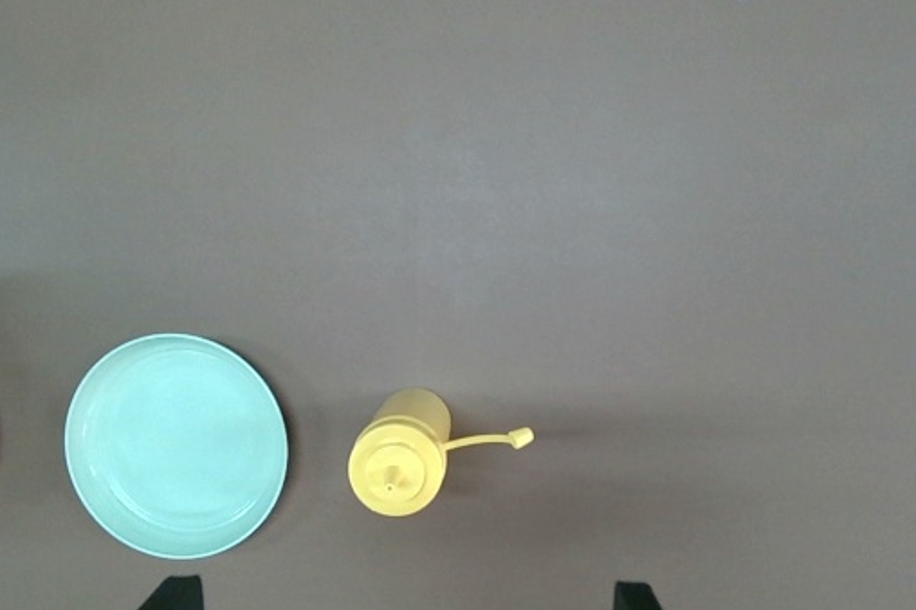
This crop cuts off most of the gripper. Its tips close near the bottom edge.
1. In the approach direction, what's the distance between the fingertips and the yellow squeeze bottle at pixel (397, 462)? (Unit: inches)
10.7
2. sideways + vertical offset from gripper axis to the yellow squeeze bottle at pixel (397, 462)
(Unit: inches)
left 1.0, then down 1.8
